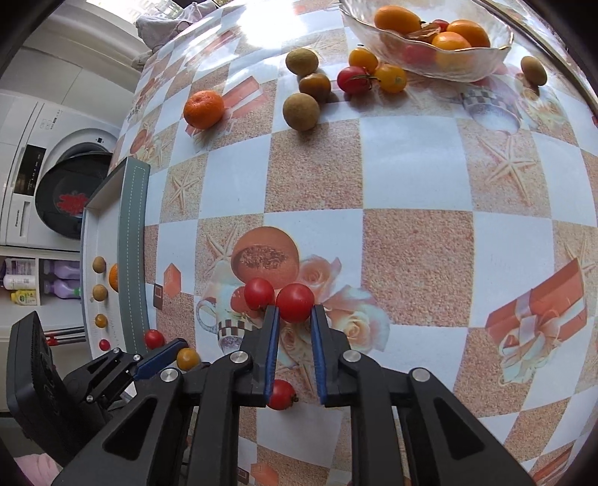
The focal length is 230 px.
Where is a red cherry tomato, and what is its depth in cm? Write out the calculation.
Pixel: (294, 302)
Opposite edges: (287, 321), (302, 284)
Size in the image = sqrt((302 - 287)^2 + (321 - 284)^2) = 40 px
Real size ≈ 2.2 cm
Depth = focal length * real size / size in the image = 230 * 2.2 / 40 = 12.7 cm
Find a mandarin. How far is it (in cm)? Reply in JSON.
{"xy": [204, 108], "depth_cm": 15.7}
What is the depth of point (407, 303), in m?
0.111
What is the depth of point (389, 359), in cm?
11.2
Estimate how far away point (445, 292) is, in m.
0.102
